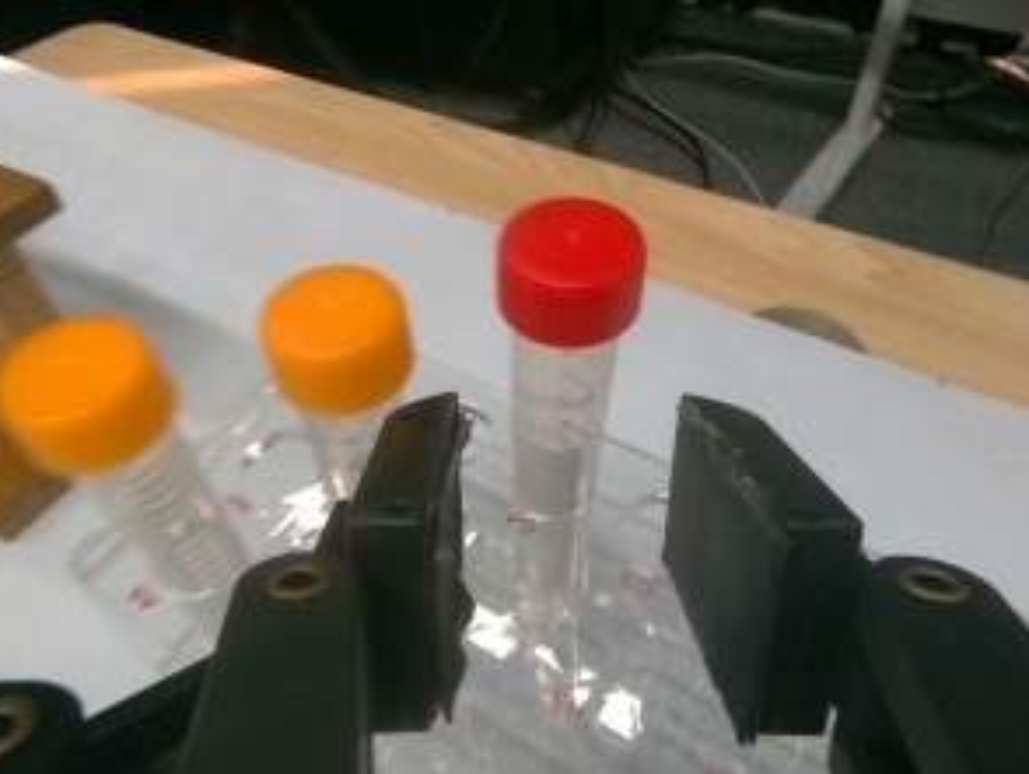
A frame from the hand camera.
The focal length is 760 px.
Q1. If this photo were flipped vertically, top to bottom, would the red cap near column 572, row 250 be on the right or left side of the orange-capped tube near column 337, row 323?
A1. right

Q2. If the red cap near column 572, row 250 and the orange-capped tube near column 337, row 323 traded places in a tray, with the red cap near column 572, row 250 moving to where the orange-capped tube near column 337, row 323 is, which way in the image would the red cap near column 572, row 250 move, right or left?
A2. left

